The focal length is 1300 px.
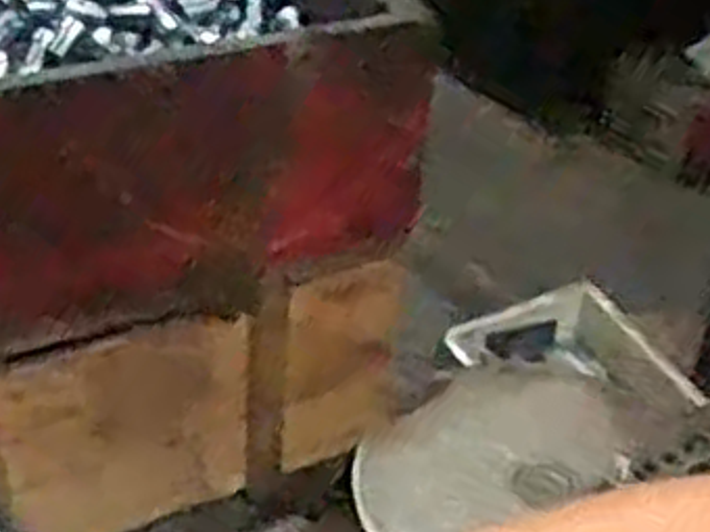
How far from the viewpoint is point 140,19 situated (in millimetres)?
751

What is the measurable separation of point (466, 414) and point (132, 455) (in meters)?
0.20

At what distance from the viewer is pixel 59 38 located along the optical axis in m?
0.72

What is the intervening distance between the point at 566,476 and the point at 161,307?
0.778 ft

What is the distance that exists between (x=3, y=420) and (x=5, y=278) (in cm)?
8.2

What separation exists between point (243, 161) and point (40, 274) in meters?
0.12

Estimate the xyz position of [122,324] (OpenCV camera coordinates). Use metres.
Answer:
(-0.127, 0.032, 0.713)

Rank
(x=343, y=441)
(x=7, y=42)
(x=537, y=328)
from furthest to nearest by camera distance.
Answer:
(x=537, y=328) > (x=343, y=441) > (x=7, y=42)

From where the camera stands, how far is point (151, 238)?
0.69 metres

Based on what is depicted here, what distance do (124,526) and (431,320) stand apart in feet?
0.99

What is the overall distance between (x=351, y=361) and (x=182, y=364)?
0.11 m

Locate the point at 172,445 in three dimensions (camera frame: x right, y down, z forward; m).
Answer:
(-0.109, 0.107, 0.778)

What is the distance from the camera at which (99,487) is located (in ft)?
2.48

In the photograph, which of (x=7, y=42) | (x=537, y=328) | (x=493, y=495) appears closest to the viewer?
(x=493, y=495)

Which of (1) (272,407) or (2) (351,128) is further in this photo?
(1) (272,407)

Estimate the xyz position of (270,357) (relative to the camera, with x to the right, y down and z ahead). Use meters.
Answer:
(-0.051, 0.055, 0.779)

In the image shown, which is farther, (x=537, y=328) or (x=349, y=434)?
(x=537, y=328)

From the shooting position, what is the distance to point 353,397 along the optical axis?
82.5 centimetres

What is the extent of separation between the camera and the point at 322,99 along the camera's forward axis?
667 millimetres

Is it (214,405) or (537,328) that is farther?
(537,328)

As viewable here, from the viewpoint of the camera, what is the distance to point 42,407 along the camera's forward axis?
0.71 m

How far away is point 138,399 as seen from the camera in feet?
2.45

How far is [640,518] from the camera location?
372 mm
